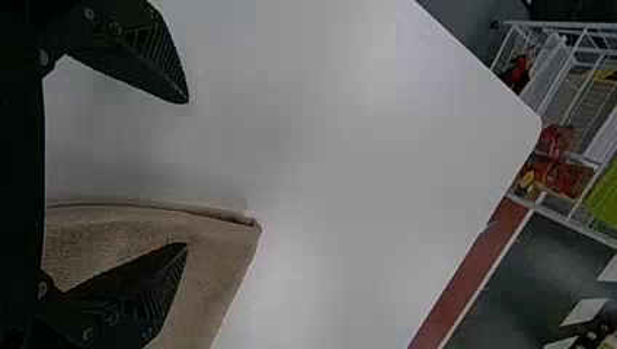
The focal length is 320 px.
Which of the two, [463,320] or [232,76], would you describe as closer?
[232,76]

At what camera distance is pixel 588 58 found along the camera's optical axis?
171.1 cm

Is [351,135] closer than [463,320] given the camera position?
Yes

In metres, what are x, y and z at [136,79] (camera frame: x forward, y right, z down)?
(0.154, -0.085, -0.046)

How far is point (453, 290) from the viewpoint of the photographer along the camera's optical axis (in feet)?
8.351

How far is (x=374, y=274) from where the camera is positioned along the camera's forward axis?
407mm

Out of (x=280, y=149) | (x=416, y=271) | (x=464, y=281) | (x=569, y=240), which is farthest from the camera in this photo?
(x=569, y=240)

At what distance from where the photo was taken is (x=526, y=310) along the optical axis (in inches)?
147.14

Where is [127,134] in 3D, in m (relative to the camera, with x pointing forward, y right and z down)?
(0.204, -0.118, -0.025)

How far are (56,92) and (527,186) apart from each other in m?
1.564

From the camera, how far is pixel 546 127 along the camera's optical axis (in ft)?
4.065

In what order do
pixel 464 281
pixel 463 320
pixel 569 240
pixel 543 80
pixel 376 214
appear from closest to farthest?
pixel 376 214, pixel 543 80, pixel 464 281, pixel 463 320, pixel 569 240

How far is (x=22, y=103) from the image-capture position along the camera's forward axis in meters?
0.090

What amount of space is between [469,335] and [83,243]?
3.794m

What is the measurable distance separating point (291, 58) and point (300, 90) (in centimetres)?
2.6

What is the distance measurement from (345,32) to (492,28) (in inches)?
60.88

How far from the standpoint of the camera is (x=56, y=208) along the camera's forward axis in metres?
0.200

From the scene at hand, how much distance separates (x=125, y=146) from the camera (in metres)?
0.207

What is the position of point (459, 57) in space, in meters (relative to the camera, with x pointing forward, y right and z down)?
(0.313, 0.151, -0.116)

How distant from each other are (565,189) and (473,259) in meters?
1.432

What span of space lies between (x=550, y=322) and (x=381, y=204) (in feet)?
19.054

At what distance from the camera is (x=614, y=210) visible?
3.416 ft

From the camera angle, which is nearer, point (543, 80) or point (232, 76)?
point (232, 76)
